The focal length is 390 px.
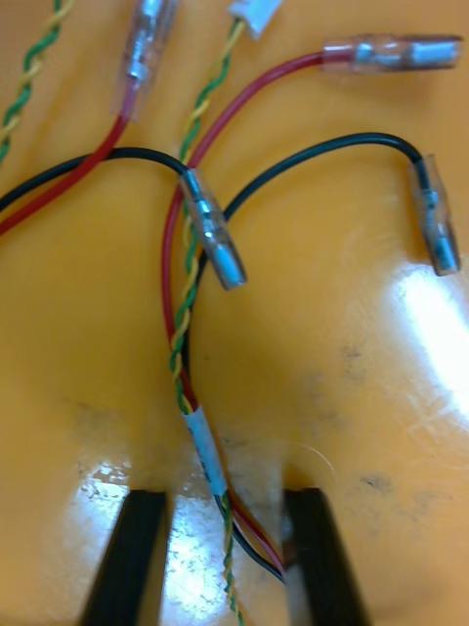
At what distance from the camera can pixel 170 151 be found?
73 mm

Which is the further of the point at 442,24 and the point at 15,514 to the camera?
the point at 15,514

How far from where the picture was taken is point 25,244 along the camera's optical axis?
0.252 ft

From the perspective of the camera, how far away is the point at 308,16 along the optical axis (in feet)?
0.22

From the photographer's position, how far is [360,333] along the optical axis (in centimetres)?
8.6

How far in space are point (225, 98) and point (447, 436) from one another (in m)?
0.09

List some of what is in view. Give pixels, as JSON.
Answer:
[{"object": "red cable", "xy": [167, 284]}, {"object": "black cable", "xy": [293, 156]}]

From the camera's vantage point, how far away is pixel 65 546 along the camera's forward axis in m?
0.10

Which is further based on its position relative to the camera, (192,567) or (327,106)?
(192,567)

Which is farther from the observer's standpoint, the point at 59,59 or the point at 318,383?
the point at 318,383

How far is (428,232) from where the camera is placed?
0.250ft

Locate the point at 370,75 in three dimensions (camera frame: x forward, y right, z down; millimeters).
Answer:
(71, 27, -44)

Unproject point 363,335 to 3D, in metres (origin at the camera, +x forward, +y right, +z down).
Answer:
(0.086, 0.031, 0.005)

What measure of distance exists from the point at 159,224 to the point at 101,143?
1.8 centimetres

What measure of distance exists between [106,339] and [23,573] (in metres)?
0.07

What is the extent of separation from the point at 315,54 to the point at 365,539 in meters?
0.12

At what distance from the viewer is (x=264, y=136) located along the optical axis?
73mm

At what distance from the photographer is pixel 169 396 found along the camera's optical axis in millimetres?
89
